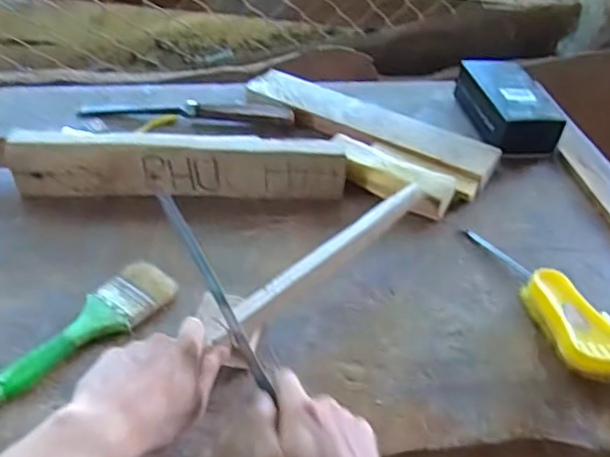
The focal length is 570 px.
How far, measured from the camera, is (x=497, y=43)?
127.1 cm

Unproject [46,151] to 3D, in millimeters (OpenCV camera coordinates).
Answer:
(-298, -89, 673)

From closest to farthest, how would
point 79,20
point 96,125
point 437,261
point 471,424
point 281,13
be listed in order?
point 471,424 → point 437,261 → point 96,125 → point 281,13 → point 79,20

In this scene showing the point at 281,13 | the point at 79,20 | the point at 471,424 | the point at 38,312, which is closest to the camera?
the point at 471,424

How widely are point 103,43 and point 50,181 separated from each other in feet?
5.558

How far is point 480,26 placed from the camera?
1.243 meters

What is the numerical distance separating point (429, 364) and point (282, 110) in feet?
1.501

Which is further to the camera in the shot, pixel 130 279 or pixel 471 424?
pixel 130 279

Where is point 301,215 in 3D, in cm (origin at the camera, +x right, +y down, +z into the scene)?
(-0.4, -1.6, 70.9)

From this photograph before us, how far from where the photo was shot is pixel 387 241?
667 millimetres

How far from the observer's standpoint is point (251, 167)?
698mm

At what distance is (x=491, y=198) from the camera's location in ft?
2.452

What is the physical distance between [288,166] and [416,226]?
17.5cm

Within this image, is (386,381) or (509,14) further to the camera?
(509,14)

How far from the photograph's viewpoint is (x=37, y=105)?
0.865m

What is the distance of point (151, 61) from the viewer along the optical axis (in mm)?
2192

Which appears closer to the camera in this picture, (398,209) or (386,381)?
(386,381)

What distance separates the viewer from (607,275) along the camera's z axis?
64.9 centimetres

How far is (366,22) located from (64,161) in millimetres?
771

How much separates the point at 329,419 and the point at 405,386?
0.458 ft

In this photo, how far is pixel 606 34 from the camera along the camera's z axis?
4.037 feet

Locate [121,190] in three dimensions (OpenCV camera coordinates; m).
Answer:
(-0.226, -0.046, 0.715)

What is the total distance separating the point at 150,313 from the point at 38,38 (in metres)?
1.932
